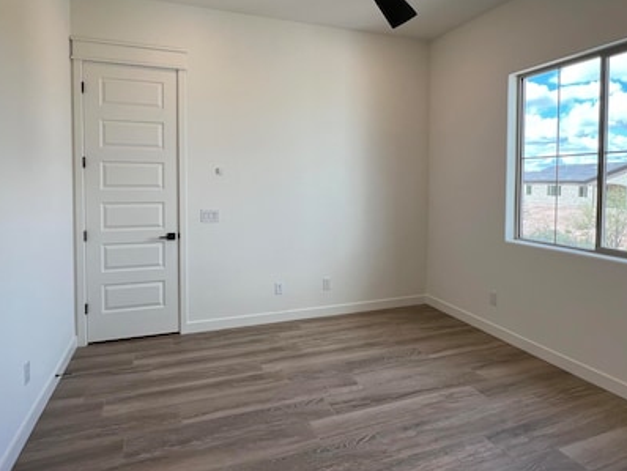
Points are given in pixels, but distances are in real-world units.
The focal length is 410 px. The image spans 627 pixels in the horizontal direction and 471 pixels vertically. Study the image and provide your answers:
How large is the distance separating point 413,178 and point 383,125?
691 millimetres

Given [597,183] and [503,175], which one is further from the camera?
[503,175]

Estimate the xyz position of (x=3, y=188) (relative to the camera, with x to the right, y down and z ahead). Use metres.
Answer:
(-1.49, -0.24, 1.97)

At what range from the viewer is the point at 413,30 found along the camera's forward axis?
397 centimetres

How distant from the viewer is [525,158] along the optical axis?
3.43 meters

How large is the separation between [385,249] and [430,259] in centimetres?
56

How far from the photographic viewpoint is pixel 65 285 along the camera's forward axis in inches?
125

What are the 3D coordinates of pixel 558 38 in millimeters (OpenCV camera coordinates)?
(1838, -1483, 2872)

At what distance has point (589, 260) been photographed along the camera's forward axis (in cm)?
285

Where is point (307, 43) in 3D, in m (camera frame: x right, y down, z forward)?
(-0.05, -1.91, 3.84)

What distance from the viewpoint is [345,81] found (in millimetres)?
4034

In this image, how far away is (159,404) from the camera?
2.67m

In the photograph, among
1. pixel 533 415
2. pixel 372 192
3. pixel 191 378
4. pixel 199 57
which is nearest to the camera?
pixel 533 415

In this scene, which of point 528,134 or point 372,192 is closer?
point 528,134

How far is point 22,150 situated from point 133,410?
1646 millimetres

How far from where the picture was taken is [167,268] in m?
3.70

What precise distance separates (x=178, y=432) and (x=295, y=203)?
7.36ft

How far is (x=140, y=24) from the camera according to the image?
10.9ft

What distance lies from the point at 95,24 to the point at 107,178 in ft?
4.19

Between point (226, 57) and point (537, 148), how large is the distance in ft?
9.37

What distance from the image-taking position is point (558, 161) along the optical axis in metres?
3.14

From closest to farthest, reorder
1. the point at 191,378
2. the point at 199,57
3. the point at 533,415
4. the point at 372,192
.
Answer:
the point at 533,415 → the point at 191,378 → the point at 199,57 → the point at 372,192
